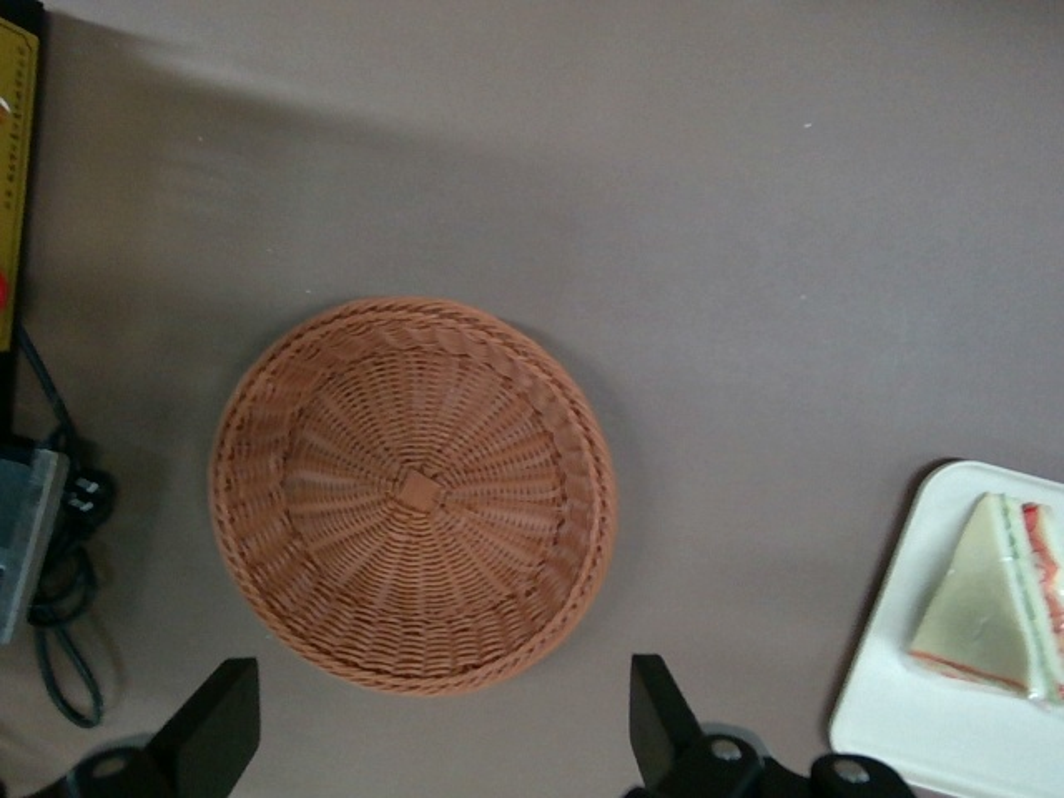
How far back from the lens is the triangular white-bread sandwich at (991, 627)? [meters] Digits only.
0.478
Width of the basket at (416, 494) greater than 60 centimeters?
no
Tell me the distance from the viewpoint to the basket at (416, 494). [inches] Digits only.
19.7
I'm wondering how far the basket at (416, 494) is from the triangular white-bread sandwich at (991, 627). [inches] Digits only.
17.5
